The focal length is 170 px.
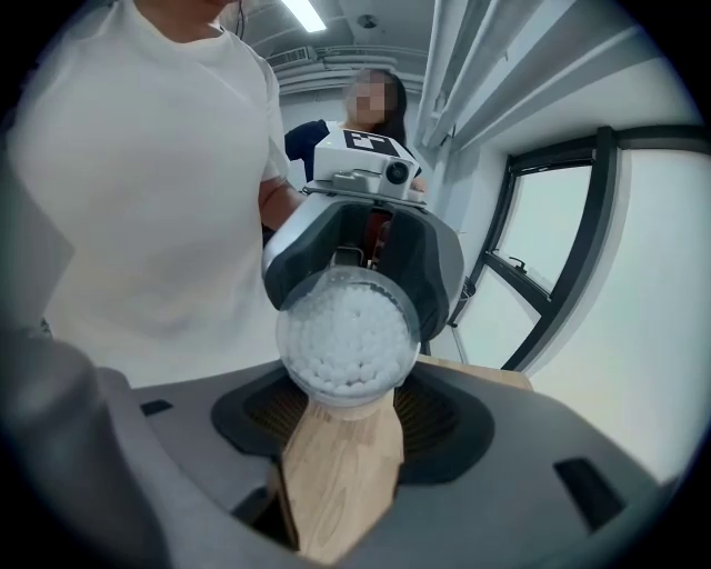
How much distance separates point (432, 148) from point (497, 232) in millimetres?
1497

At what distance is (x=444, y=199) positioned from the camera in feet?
5.751

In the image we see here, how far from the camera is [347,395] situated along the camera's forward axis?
5.8 centimetres

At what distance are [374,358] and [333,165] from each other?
0.148 meters

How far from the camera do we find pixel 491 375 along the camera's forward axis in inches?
15.72

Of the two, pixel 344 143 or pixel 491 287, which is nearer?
pixel 344 143

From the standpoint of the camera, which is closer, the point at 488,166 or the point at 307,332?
the point at 307,332

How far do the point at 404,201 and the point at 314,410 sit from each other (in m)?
0.399

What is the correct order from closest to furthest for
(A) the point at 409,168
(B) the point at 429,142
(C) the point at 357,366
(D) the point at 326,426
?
(C) the point at 357,366
(A) the point at 409,168
(D) the point at 326,426
(B) the point at 429,142

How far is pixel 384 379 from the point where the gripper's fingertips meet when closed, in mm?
51

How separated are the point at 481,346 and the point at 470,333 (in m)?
0.224

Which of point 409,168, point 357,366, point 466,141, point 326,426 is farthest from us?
point 466,141

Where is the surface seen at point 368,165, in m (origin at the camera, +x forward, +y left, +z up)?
(0.124, -0.012, 0.098)

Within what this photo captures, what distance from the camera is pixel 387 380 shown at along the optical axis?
0.200ft

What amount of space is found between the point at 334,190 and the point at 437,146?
238.8 cm

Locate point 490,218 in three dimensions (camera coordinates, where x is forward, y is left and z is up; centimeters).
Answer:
(113.7, -115.1, 53.8)

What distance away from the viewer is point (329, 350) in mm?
64

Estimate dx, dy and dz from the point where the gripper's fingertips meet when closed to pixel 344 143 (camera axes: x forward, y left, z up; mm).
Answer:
(19, 2, 177)

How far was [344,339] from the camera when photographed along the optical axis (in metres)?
0.065

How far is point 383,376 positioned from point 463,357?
1.688 metres

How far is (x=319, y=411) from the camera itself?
0.973 ft

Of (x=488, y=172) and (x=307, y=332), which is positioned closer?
(x=307, y=332)

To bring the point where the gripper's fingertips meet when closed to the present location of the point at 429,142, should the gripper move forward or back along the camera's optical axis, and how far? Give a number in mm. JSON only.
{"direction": "forward", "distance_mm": 1553}

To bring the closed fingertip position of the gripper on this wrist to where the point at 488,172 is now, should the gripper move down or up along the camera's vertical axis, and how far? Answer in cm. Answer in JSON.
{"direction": "up", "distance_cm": 93.5}

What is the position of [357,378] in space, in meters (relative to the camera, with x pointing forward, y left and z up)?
(0.061, -0.001, -0.038)

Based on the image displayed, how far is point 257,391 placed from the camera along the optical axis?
5.2cm

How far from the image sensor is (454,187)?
1.561 metres
